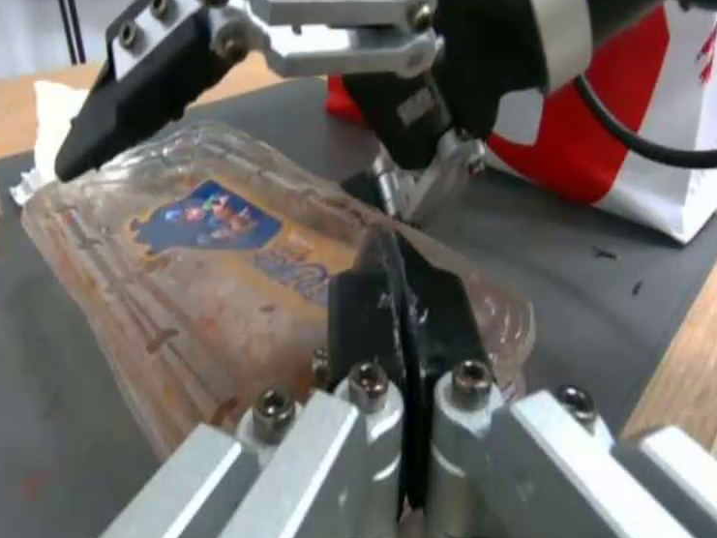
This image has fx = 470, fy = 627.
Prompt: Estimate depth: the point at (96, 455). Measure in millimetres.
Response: Depth: 151 mm.

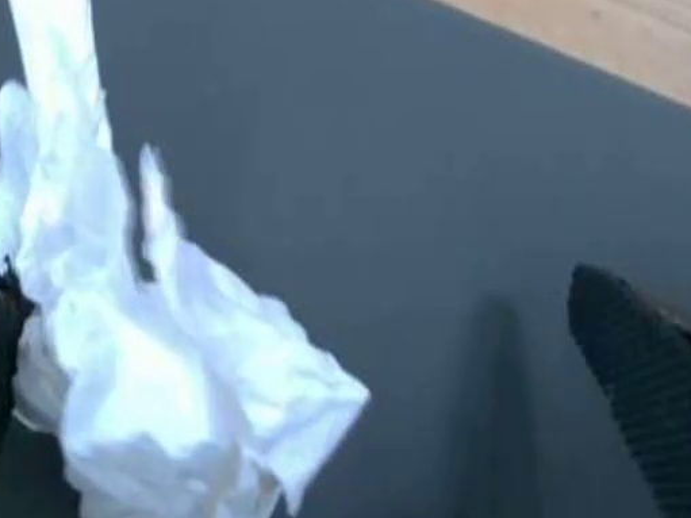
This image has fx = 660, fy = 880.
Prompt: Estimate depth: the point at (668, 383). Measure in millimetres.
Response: Depth: 104 mm.

